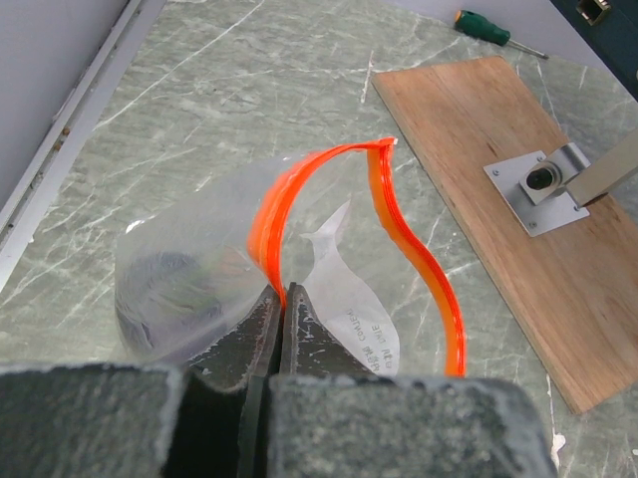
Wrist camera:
The distance between the lens and the point at (607, 424) is 0.413 m.
The distance from the point at (129, 148) to the point at (500, 224) is 0.408 m.
In this image, the depth of the point at (129, 148) is roughly 0.438 m.
The point at (553, 441) lies at roughly 0.394 m from the camera.
In this image, the depth of the point at (500, 224) is roughly 0.484 m.
Looking through the camera, the point at (83, 304) is about 0.358 m away.
A straight line from the point at (491, 115) to the point at (83, 304) would be 0.522 m long.
The camera sees the point at (491, 115) at a depth of 0.567 m.
